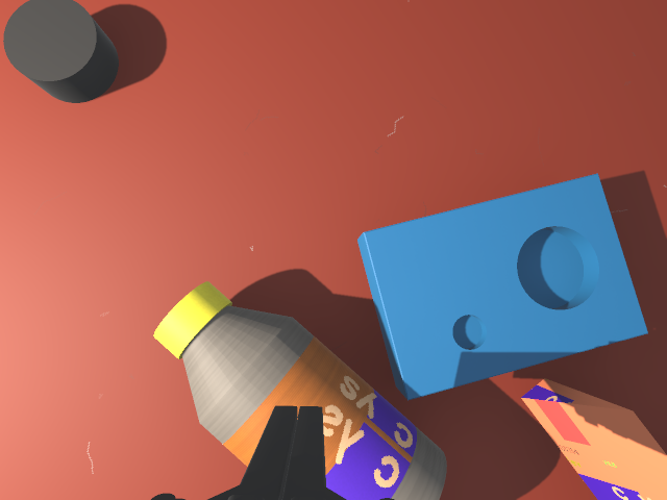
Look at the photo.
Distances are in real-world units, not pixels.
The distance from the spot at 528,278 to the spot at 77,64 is 22 centimetres.
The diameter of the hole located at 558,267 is 4 centimetres.
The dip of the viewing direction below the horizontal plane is 84 degrees.
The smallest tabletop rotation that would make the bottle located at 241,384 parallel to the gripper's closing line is 40 degrees.
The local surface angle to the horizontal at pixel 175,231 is 0 degrees.
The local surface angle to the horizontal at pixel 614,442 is 76 degrees.
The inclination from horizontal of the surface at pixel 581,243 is 89 degrees.
